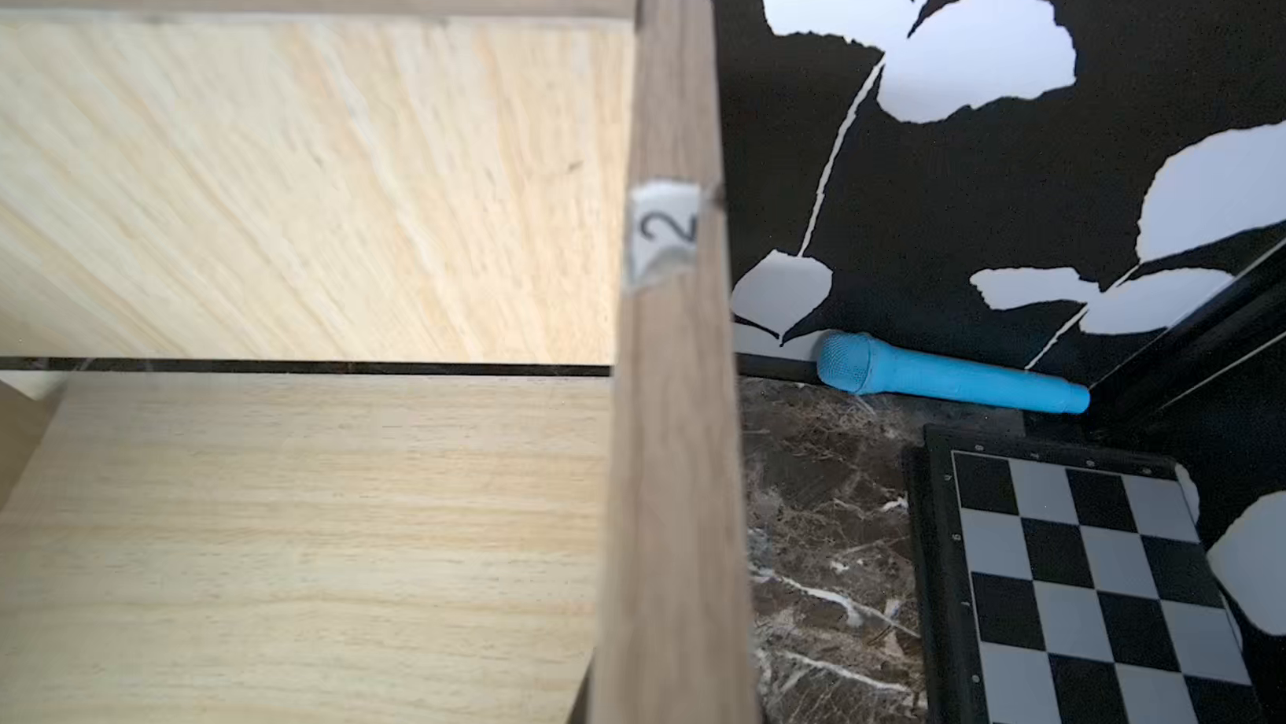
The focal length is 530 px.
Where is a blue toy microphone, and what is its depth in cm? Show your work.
Pixel: (863, 365)
Edge pixels: (817, 359), (1079, 385)
Apparent size = √((1079 - 817)² + (385 - 359)²) = 263 px
Physical size ≈ 23.1 cm
Depth = focal length · physical size / apparent size = 530 · 23.1 / 263 = 46.6 cm
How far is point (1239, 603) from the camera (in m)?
0.354
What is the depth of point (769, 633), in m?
0.365
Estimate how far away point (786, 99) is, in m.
0.285
